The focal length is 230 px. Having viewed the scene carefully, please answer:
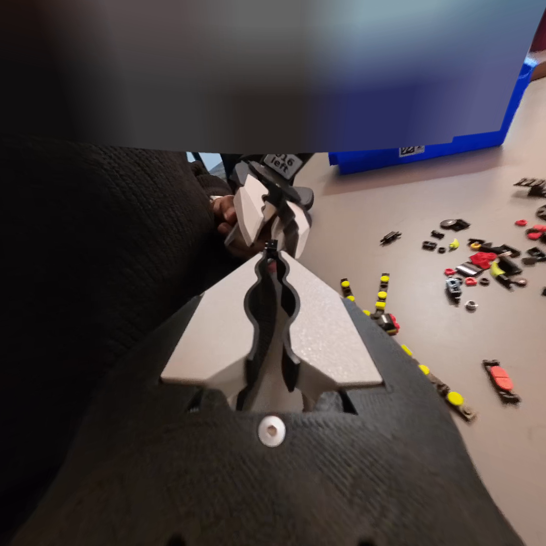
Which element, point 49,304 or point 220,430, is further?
point 49,304

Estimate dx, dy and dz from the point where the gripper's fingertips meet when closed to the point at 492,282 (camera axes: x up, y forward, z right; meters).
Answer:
(-0.024, 0.063, 0.206)

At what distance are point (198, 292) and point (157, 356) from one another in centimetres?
17.3

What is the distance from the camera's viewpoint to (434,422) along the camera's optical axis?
0.181ft

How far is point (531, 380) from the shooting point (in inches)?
6.16

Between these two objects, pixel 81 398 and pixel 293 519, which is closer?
pixel 293 519

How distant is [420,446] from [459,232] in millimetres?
308

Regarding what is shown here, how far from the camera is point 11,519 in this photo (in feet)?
0.442

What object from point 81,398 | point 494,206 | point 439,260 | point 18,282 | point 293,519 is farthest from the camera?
point 494,206

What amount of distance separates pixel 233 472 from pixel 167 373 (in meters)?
0.033

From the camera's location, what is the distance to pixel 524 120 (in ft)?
1.369

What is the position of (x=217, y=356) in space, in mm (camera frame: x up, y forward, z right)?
(-26, 70, -17)

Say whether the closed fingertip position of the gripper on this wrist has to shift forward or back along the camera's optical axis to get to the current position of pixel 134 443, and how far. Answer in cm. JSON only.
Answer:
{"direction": "back", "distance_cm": 10.5}

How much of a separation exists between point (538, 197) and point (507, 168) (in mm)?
91

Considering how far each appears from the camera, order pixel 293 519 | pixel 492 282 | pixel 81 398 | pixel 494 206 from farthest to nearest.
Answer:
pixel 494 206
pixel 492 282
pixel 81 398
pixel 293 519

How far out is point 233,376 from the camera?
0.068 meters

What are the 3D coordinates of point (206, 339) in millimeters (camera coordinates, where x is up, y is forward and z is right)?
(-22, 76, -22)

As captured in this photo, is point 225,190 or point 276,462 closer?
point 276,462

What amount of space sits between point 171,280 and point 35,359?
0.312 ft

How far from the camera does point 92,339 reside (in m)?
0.150

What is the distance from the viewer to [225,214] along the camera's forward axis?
259mm

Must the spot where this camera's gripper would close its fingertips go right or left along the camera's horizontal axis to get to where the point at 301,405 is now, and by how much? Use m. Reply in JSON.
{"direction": "right", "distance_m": 0.024}

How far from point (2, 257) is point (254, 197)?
155 millimetres

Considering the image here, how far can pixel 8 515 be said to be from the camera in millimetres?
133

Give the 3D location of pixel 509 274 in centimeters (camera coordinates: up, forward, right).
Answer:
(-0.1, 21.4, 22.1)

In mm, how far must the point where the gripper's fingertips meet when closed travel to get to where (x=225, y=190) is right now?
259

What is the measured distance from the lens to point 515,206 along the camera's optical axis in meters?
0.276
